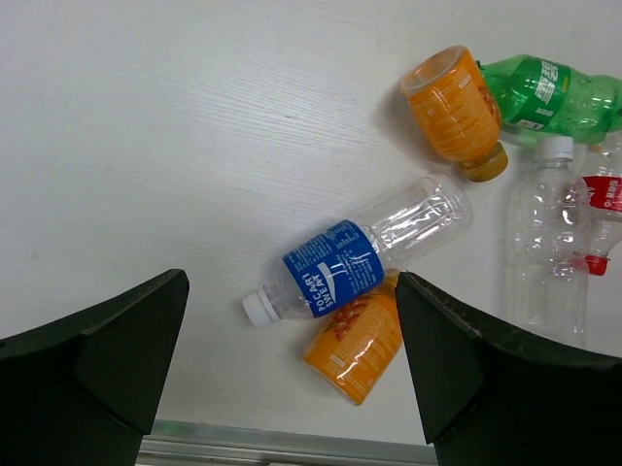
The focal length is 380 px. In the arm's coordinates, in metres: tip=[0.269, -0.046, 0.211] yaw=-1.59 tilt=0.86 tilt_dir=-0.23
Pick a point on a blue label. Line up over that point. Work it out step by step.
Blue label: pixel (335, 267)
Where the gripper would land: (248, 245)
Gap right in the picture ~ 0.062 m
Gap up in the picture ~ -0.015 m
Picture right, in the arm's axes = (cos(yaw), sin(yaw)) = (cos(-1.59), sin(-1.59)) = (-0.019, -1.000)
Picture up, in the arm's axes = (-sin(yaw), cos(yaw)) = (1.000, -0.019)
Move = gap right * picture right + gap up * picture up = 0.062 * (-0.019, -1.000) + (-0.015) * (1.000, -0.019) = (-0.016, -0.062) m
Goal = tip + move = (0.269, -0.046) + (-0.016, -0.062) = (0.253, -0.108) m
Distance to move = sqrt((-0.016)**2 + (-0.062)**2) = 0.064 m
Already lined up (within 0.02 m)? 0.064 >= 0.02, so no
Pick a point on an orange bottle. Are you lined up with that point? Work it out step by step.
Orange bottle: pixel (454, 107)
Where the gripper would land: (248, 245)
Gap right in the picture ~ 0.160 m
Gap up in the picture ~ 0.113 m
Picture right, in the arm's axes = (cos(yaw), sin(yaw)) = (cos(-1.59), sin(-1.59)) = (-0.019, -1.000)
Picture up, in the arm's axes = (-sin(yaw), cos(yaw)) = (1.000, -0.019)
Move = gap right * picture right + gap up * picture up = 0.160 * (-0.019, -1.000) + 0.113 * (1.000, -0.019) = (0.110, -0.162) m
Goal = tip + move = (0.269, -0.046) + (0.110, -0.162) = (0.379, -0.208) m
Distance to move = sqrt(0.110**2 + (-0.162)**2) = 0.196 m
Lined up (within 0.02 m)? 0.196 >= 0.02, so no
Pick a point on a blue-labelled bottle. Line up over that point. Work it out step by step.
Blue-labelled bottle: pixel (418, 217)
Where the gripper would land: (248, 245)
Gap right in the picture ~ 0.145 m
Gap up in the picture ~ 0.024 m
Picture right, in the arm's axes = (cos(yaw), sin(yaw)) = (cos(-1.59), sin(-1.59)) = (-0.019, -1.000)
Picture up, in the arm's axes = (-sin(yaw), cos(yaw)) = (1.000, -0.019)
Move = gap right * picture right + gap up * picture up = 0.145 * (-0.019, -1.000) + 0.024 * (1.000, -0.019) = (0.021, -0.145) m
Goal = tip + move = (0.269, -0.046) + (0.021, -0.145) = (0.290, -0.191) m
Distance to move = sqrt(0.021**2 + (-0.145)**2) = 0.147 m
Already lined up (within 0.02 m)? 0.147 >= 0.02, so no
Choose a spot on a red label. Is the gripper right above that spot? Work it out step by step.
Red label: pixel (605, 188)
Where the gripper would land: (248, 245)
Gap right in the picture ~ 0.344 m
Gap up in the picture ~ 0.053 m
Picture right, in the arm's axes = (cos(yaw), sin(yaw)) = (cos(-1.59), sin(-1.59)) = (-0.019, -1.000)
Picture up, in the arm's axes = (-sin(yaw), cos(yaw)) = (1.000, -0.019)
Move = gap right * picture right + gap up * picture up = 0.344 * (-0.019, -1.000) + 0.053 * (1.000, -0.019) = (0.046, -0.345) m
Goal = tip + move = (0.269, -0.046) + (0.046, -0.345) = (0.315, -0.391) m
Distance to move = sqrt(0.046**2 + (-0.345)**2) = 0.348 m
Lined up (within 0.02 m)? 0.348 >= 0.02, so no
